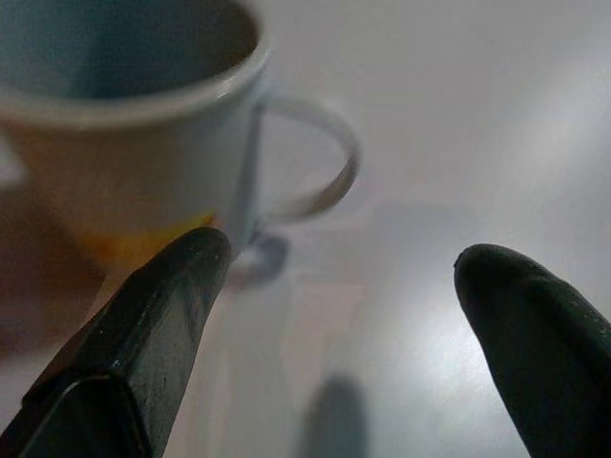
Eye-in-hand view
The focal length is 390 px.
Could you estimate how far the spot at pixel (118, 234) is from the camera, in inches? Somewhere near 4.5 inches.
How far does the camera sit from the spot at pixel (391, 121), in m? About 0.209 meters.
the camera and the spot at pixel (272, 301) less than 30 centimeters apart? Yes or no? Yes
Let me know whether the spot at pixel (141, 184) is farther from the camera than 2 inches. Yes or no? Yes
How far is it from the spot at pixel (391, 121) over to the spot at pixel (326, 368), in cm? approx 13.6 centimeters
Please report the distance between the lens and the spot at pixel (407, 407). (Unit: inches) Its depth is about 4.9 inches.
